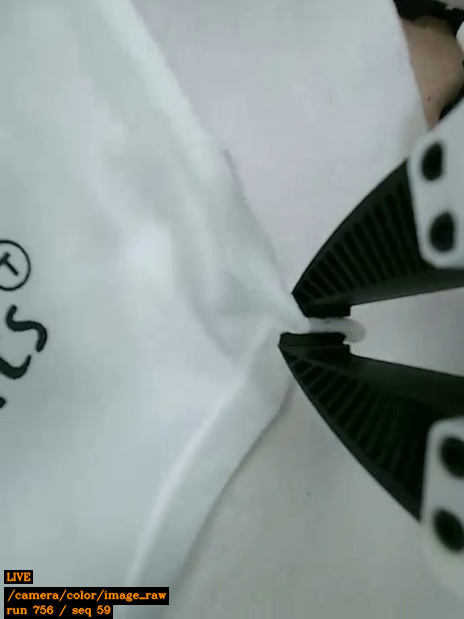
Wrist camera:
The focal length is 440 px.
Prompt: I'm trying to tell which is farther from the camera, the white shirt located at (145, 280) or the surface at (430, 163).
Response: white shirt located at (145, 280)

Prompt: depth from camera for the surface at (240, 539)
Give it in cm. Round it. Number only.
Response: 15

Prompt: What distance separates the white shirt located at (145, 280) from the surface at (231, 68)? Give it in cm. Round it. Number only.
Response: 8

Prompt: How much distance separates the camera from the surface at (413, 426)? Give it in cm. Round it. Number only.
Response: 9

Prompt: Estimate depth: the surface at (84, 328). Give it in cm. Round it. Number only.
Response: 15

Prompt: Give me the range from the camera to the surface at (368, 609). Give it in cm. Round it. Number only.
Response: 18

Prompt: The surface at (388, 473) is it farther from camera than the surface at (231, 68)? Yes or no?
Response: No

